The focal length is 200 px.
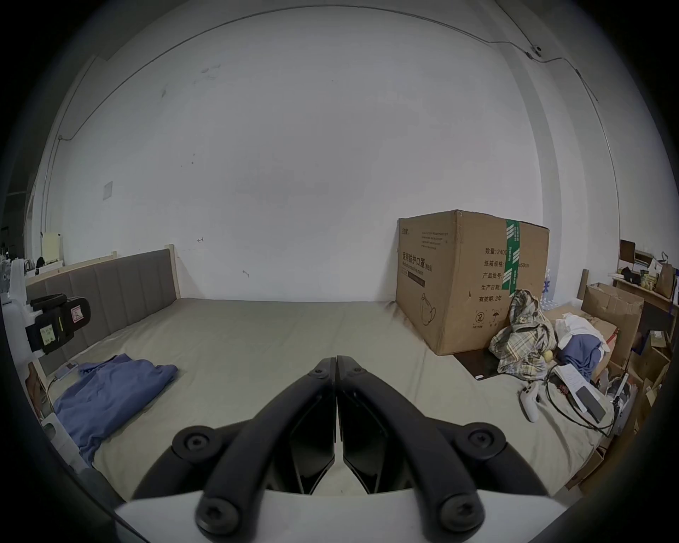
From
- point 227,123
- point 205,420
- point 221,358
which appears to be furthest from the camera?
point 227,123

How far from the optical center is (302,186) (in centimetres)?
105.4

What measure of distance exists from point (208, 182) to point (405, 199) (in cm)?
123.0

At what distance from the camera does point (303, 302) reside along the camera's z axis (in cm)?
114.4

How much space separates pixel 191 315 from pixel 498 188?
2085 mm

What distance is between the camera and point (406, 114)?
95.1 centimetres

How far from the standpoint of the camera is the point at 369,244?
3.716ft

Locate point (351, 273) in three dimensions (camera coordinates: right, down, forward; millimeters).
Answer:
(70, 10, 1165)

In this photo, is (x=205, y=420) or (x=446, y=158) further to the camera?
(x=446, y=158)

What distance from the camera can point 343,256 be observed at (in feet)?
3.751

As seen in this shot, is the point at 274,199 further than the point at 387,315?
Yes

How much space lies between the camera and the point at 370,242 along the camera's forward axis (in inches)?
44.48

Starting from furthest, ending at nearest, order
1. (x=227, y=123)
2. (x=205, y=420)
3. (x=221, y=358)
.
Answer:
1. (x=227, y=123)
2. (x=221, y=358)
3. (x=205, y=420)

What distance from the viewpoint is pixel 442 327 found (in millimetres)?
606

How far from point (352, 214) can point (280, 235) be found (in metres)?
0.423

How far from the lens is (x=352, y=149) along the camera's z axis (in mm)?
1008

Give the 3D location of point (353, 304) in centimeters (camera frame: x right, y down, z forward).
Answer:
(7.6, 18.6, 112.8)

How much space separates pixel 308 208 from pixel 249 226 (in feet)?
1.200

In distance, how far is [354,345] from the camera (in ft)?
2.314

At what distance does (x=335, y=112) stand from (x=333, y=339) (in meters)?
1.226

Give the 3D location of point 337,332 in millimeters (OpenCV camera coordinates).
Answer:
(-7, 248, 797)

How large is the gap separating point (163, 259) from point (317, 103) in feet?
4.560

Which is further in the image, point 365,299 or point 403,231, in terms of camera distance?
point 365,299
